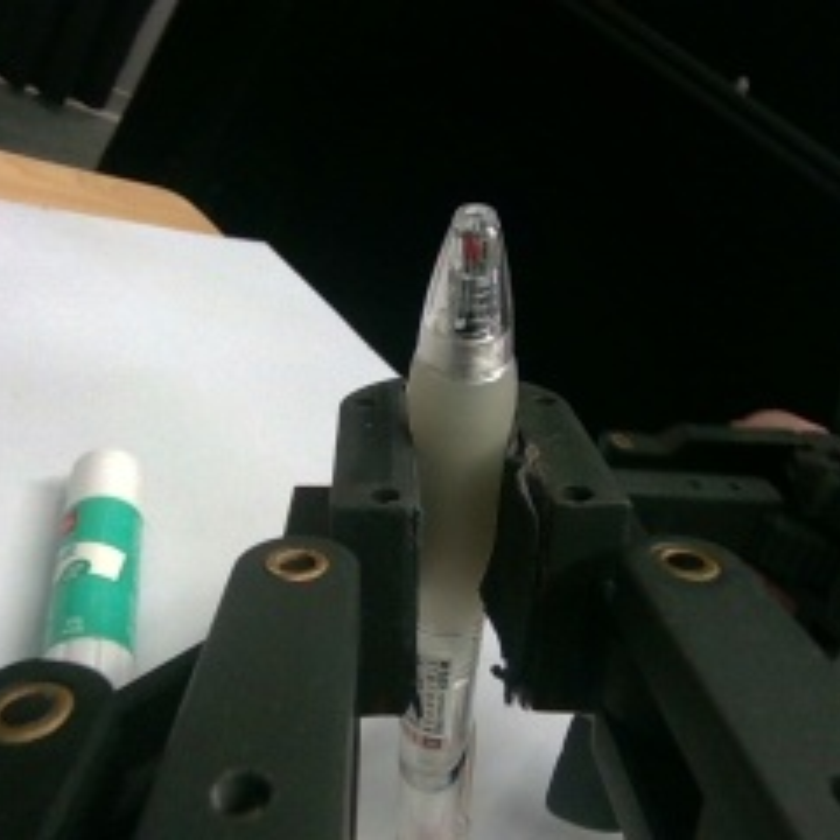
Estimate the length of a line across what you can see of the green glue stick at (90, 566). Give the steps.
Real size ≈ 2.3 cm
Opposite edges: (57, 565), (137, 569)
Size in pixels = √((137 - 57)² + (569 - 565)²) = 80 px
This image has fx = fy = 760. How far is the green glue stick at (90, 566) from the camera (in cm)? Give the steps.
Distance from the camera = focal length · real size / size in pixels = 760 · 2.3 / 80 = 21.8 cm
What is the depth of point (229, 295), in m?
0.483
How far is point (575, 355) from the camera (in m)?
1.116
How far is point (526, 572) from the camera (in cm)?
7.8
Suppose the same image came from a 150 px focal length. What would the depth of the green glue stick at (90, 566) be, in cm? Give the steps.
Distance from the camera = focal length · real size / size in pixels = 150 · 2.3 / 80 = 4.3 cm
